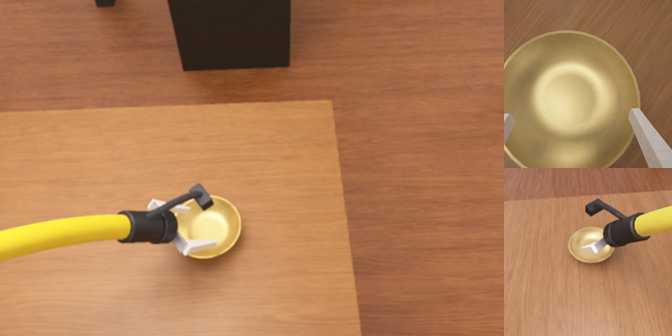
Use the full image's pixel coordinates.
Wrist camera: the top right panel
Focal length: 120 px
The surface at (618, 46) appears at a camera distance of 0.161 meters.
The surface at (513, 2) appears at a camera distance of 0.158 meters.
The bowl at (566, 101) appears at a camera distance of 0.144 meters.
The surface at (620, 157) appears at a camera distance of 0.145 meters.
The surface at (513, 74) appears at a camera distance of 0.126 meters.
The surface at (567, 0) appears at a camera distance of 0.163 meters.
